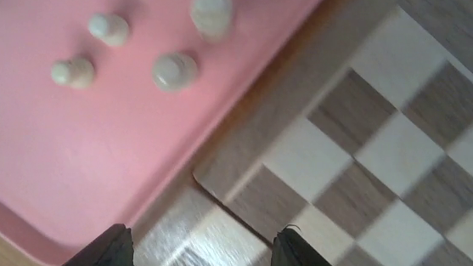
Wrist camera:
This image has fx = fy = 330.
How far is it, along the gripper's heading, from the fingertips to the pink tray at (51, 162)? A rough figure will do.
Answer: Around 9 centimetres.
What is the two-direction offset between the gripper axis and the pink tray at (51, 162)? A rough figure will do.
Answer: 9 centimetres left; 3 centimetres down.
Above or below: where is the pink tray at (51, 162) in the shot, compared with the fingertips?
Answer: Above.
